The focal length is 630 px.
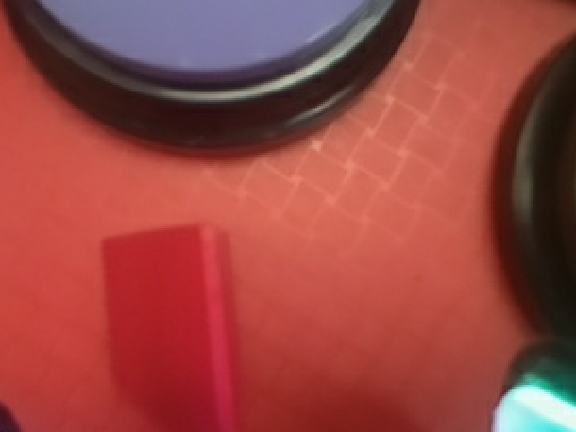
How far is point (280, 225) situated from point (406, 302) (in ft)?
0.100

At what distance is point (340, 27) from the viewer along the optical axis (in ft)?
0.323

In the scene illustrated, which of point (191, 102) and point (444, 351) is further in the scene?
point (444, 351)

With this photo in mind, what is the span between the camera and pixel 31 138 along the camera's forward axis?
5.00 inches

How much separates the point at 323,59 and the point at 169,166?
41mm

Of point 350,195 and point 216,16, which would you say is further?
point 350,195

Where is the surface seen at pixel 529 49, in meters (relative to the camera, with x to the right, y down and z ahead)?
(0.052, -0.036, 0.134)

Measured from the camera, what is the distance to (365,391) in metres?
0.127

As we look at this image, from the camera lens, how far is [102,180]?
12.7 cm

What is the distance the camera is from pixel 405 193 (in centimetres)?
13.0

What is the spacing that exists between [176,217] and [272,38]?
0.046 m

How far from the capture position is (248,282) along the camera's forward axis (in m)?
0.127

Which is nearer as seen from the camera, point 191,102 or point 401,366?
point 191,102

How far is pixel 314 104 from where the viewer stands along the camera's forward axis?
115 millimetres

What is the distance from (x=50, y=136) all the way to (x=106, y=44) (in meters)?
0.039

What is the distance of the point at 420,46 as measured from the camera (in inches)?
5.22

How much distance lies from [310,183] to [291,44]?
38 millimetres

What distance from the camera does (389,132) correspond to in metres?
0.131

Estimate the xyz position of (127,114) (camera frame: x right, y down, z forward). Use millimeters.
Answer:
(-29, -19, 114)

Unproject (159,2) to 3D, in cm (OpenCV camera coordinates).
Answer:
(-2.0, -3.3, 9.6)
